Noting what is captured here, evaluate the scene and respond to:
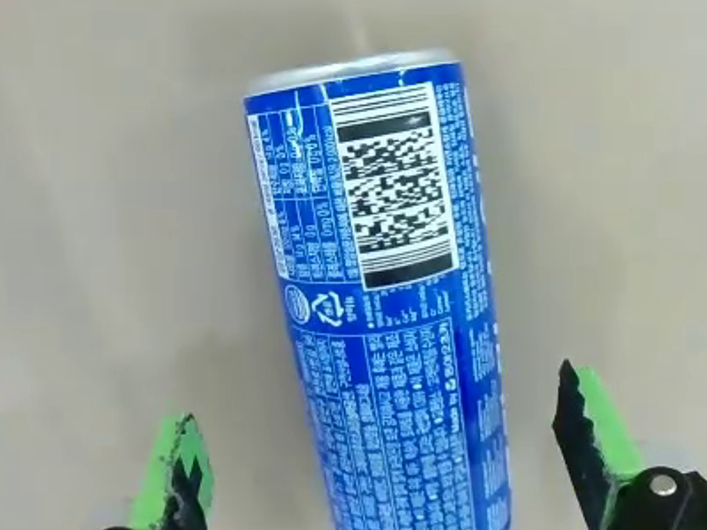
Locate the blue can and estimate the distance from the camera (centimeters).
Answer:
(390,327), 13.5 centimeters

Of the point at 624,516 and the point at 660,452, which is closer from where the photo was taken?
the point at 624,516

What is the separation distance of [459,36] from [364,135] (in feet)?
0.217

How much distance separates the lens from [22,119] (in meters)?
0.167

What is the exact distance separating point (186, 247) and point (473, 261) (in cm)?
8.4

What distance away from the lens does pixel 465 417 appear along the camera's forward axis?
145 millimetres

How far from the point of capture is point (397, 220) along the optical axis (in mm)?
129

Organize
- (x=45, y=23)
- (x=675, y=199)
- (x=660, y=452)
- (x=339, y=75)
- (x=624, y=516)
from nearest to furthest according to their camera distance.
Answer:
(x=624, y=516) < (x=339, y=75) < (x=45, y=23) < (x=675, y=199) < (x=660, y=452)

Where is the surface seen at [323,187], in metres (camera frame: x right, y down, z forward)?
(-0.006, -0.016, 0.129)

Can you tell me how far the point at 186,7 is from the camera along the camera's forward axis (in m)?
0.164

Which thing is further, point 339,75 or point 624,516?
point 339,75

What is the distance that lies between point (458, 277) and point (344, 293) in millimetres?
25

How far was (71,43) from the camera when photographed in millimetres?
163

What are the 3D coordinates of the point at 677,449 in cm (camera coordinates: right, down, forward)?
(12.0, 6.8, 21.0)

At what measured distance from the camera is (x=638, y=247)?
0.190 m

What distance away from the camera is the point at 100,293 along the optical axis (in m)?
0.182

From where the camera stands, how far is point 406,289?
133 mm

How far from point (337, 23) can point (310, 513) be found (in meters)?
0.154
